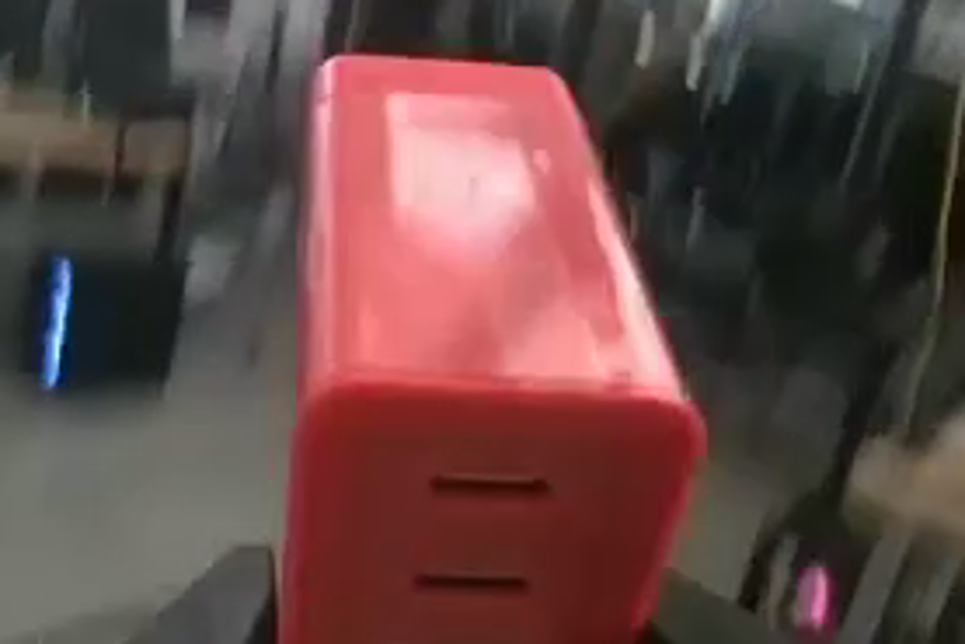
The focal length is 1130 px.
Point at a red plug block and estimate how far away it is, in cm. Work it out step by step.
Pixel: (499, 433)
Endpoints: (296, 422), (703, 449)
Span in pixels = √((703 - 296)² + (449 - 422)²) = 408 px
Actual span ≈ 2.7 cm
Depth = focal length × actual span / span in pixels = 1130 × 2.7 / 408 = 7.5 cm
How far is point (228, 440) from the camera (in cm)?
384.4
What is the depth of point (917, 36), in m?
3.885
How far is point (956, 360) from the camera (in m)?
3.694
